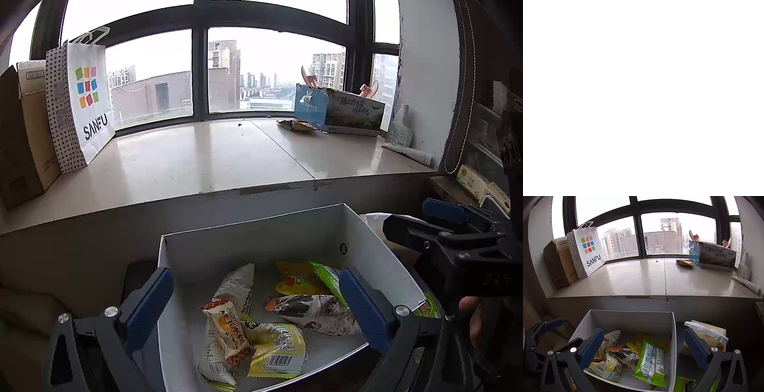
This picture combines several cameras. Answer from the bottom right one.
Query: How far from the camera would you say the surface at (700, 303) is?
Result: 29.3 centimeters
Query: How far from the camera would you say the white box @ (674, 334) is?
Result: 20.9 centimeters
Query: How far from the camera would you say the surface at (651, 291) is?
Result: 34.0 centimeters
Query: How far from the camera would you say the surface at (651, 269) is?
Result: 52.7 centimeters
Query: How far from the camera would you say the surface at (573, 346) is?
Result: 9.3 centimeters
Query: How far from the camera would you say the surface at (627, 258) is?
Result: 82.4 centimeters
